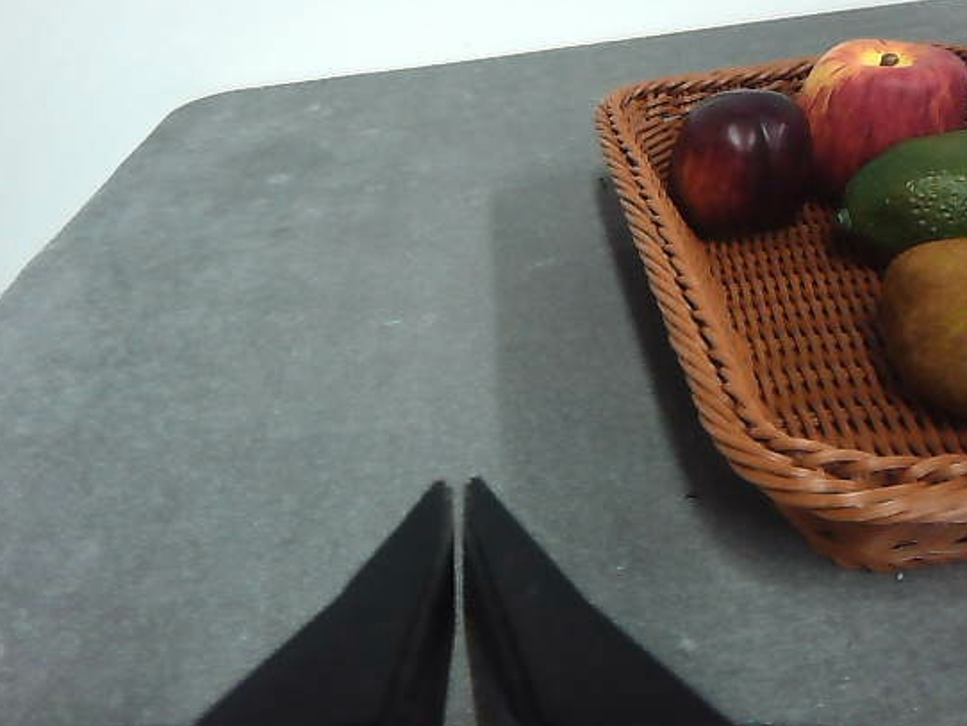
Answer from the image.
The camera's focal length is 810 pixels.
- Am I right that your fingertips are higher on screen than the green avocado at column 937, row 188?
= no
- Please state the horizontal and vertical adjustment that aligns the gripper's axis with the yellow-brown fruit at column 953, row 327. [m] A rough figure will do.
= right: 0.15 / down: 0.02
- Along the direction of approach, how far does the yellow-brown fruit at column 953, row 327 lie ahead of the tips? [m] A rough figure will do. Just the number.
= 0.12
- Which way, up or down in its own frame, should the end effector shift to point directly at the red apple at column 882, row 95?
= up
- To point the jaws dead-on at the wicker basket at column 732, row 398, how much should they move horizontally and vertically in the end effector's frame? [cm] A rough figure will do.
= right: 7 / down: 3
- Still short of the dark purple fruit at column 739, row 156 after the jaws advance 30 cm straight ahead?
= no
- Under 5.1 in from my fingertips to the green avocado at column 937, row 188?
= no
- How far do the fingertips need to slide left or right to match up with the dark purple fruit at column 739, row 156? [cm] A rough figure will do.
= right: 12
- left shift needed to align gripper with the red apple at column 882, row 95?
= no
